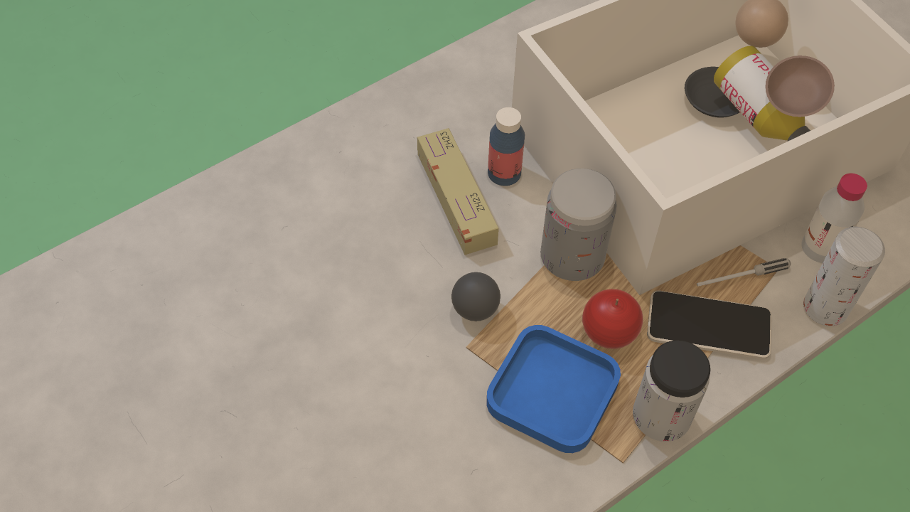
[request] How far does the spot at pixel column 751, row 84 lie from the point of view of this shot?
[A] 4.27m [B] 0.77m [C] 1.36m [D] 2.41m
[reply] C
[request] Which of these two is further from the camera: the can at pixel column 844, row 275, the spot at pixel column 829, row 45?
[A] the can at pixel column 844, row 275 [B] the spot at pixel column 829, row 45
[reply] B
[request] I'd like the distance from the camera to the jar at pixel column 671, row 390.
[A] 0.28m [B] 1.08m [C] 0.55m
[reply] B
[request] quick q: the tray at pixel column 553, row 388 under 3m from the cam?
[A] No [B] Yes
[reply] B
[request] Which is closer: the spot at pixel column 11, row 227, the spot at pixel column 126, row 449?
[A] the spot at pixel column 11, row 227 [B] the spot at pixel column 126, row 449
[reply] B
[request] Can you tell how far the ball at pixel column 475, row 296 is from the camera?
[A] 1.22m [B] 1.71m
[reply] A
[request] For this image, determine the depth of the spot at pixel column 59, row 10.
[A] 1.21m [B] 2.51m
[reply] B
